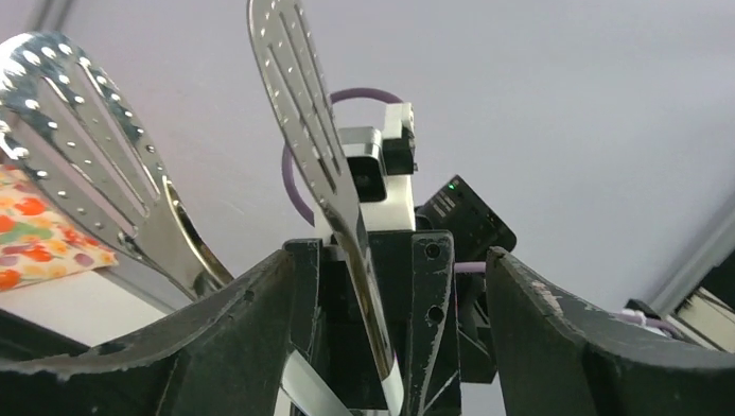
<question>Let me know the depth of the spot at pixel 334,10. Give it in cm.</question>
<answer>66.1</answer>
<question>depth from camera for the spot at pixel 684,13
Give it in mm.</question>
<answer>613</answer>
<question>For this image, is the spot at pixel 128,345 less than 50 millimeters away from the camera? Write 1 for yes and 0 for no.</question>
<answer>0</answer>
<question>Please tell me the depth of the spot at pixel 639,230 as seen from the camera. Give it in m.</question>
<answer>0.706</answer>
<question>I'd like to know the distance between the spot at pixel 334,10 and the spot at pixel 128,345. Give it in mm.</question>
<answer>660</answer>
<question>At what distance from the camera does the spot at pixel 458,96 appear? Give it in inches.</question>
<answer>26.6</answer>
